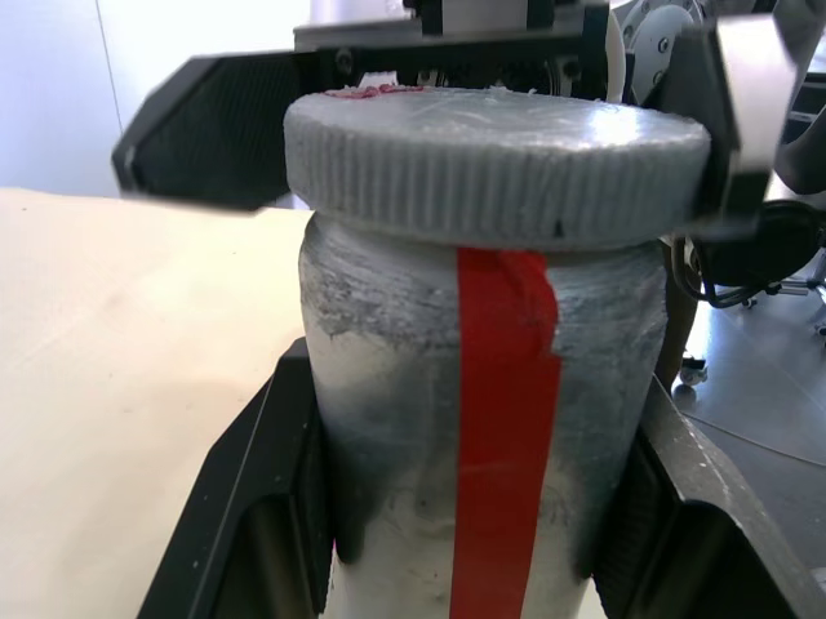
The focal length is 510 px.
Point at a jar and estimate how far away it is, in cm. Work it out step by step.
Location: (484, 463)
Edge pixels: (310, 354), (657, 354)
Span in the image = 657 − 310 = 347 px
Actual span ≈ 4.2 cm
Distance from the camera = focal length × actual span ÷ span in the image = 510 × 4.2 ÷ 347 = 6.2 cm
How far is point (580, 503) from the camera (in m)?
0.063
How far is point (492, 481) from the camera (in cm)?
6.0
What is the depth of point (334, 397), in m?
0.063
